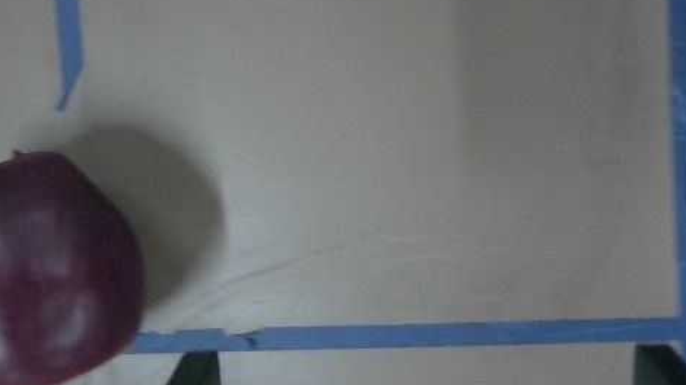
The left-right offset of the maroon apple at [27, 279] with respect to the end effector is 0.13 m left.
